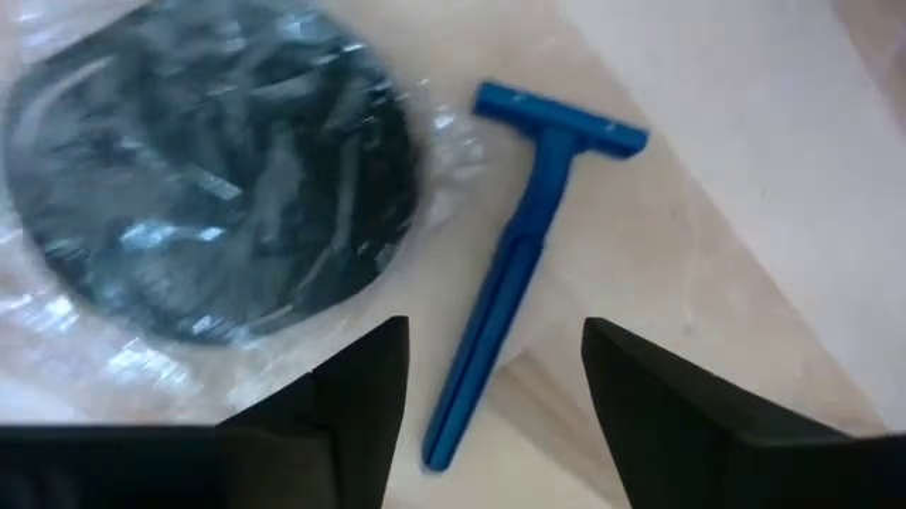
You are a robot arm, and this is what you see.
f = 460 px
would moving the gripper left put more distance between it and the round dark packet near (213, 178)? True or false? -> False.
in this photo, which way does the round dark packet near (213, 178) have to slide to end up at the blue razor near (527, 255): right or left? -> right
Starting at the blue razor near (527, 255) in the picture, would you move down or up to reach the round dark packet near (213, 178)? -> up
